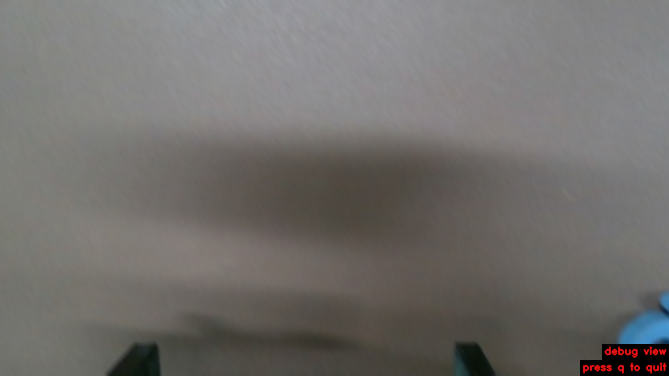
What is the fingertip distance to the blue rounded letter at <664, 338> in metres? 0.128
